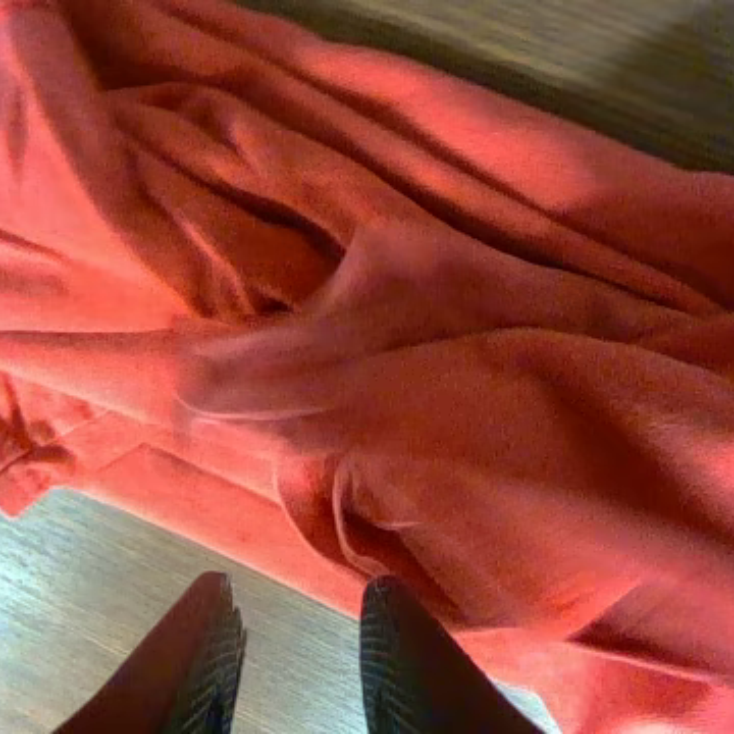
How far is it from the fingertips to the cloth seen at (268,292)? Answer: 6.7 centimeters
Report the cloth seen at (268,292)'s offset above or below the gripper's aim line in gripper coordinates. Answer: 2.7 centimeters up
